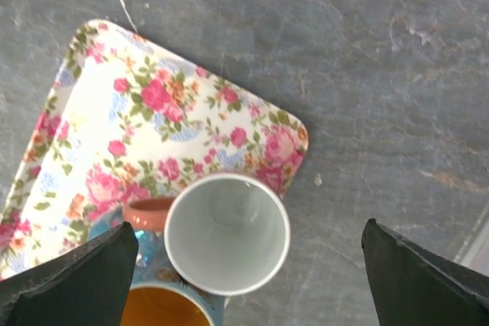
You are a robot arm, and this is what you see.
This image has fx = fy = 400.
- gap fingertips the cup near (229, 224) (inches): 8.1
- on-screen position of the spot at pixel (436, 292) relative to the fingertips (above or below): below
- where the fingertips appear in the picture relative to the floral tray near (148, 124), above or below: below
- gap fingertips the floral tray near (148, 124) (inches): 9.1
